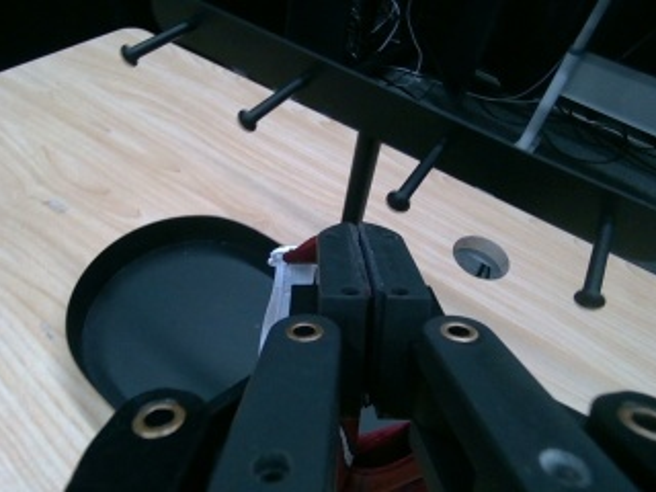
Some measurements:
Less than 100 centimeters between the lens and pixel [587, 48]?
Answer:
No
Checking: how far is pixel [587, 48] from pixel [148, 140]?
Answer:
138.0 centimeters
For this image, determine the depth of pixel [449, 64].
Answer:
157.6 centimeters
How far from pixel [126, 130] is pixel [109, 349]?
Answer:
25.3 centimeters
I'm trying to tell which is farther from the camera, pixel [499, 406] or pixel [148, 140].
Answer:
Pixel [148, 140]
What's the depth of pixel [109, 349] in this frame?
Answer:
29.3 centimeters
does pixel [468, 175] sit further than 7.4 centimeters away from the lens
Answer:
Yes
